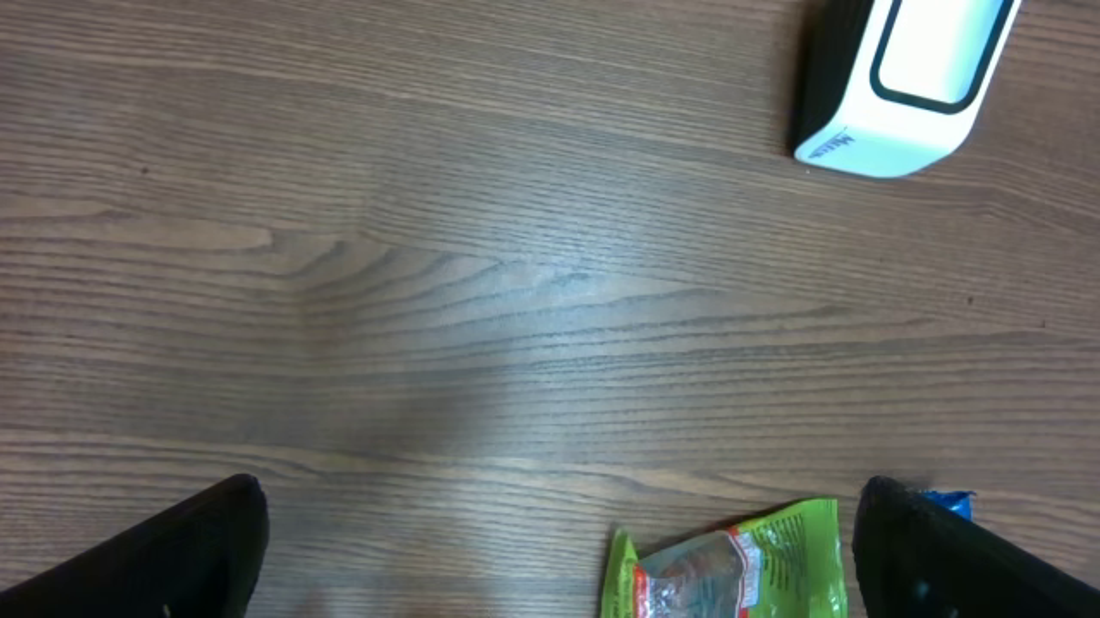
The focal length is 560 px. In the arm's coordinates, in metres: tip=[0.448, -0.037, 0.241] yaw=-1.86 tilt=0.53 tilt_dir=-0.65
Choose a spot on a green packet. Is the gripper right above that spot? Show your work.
Green packet: pixel (753, 569)
Spot straight below the gripper: (468, 379)
Error right in the image ≈ 0.179 m
Error up in the image ≈ -0.120 m
Image right, in the arm's axes = (cos(yaw), sin(yaw)) = (cos(-1.86), sin(-1.86)) = (-0.285, -0.958)
Image up, in the arm's axes = (-sin(yaw), cos(yaw)) = (0.958, -0.285)
Move = error right · image right + error up · image up = 0.179 · (-0.285, -0.958) + (-0.120) · (0.958, -0.285) = (-0.166, -0.137) m
Goal = tip + move = (0.448, -0.037) + (-0.166, -0.137) = (0.282, -0.174) m
Distance to move = √((-0.166)² + (-0.137)²) = 0.215 m
Lined up (within 0.02 m)? 0.215 ≥ 0.02, so no
